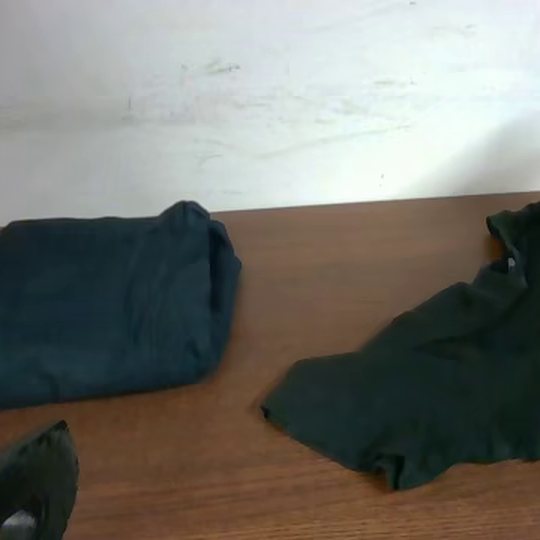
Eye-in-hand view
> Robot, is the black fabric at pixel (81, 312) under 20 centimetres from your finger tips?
no
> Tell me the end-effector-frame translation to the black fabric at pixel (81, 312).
17.7 centimetres left, then 11.9 centimetres down, then 24.6 centimetres forward
